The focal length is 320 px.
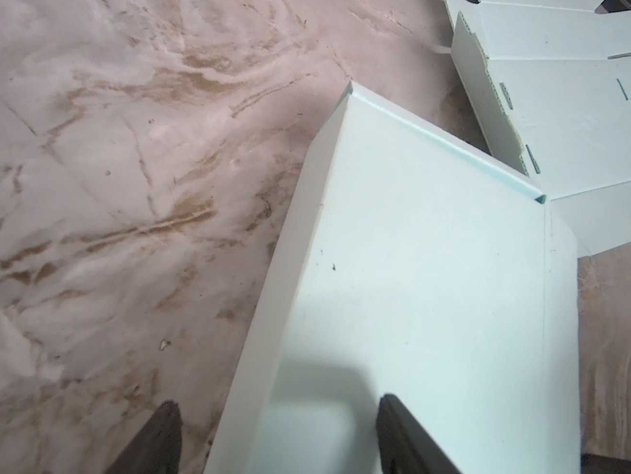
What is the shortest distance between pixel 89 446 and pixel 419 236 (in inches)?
5.29

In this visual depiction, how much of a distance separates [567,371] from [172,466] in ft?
0.495

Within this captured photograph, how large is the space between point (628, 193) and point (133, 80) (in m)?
0.334

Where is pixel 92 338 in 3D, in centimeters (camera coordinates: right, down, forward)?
(-8.1, 3.5, 10.9)

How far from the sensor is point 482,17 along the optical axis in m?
0.250

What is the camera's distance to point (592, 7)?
314 millimetres

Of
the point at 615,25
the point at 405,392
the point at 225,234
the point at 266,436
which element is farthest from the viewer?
the point at 615,25

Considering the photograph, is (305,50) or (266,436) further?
(305,50)

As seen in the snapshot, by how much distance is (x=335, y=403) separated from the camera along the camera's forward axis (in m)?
0.097

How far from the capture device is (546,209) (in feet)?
0.532

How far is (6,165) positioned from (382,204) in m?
0.142

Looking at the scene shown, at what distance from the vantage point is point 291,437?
8.9 cm

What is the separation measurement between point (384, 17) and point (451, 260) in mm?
164

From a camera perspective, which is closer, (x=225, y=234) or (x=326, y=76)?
(x=225, y=234)

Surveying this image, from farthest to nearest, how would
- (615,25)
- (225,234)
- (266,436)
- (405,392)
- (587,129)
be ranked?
(615,25)
(587,129)
(225,234)
(405,392)
(266,436)

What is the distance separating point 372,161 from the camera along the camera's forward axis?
4.97 inches

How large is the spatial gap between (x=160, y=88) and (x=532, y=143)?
0.235 m

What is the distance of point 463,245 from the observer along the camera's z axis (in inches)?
5.31

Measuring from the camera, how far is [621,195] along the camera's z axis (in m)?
0.261

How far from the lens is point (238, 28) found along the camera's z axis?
0.549 ft

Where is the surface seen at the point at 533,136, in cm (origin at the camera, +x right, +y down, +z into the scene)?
(14.5, -6.4, 23.9)

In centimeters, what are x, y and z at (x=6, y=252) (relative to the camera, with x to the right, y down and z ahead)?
(-11.1, 0.5, 10.4)

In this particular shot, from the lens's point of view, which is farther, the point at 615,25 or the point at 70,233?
the point at 615,25
